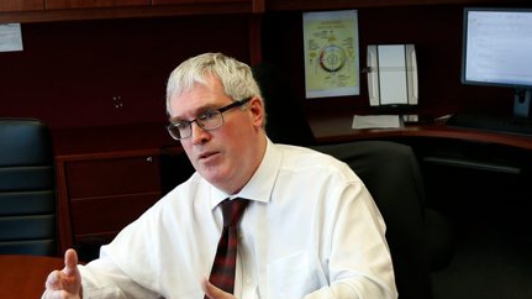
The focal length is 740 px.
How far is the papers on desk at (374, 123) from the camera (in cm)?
332.0
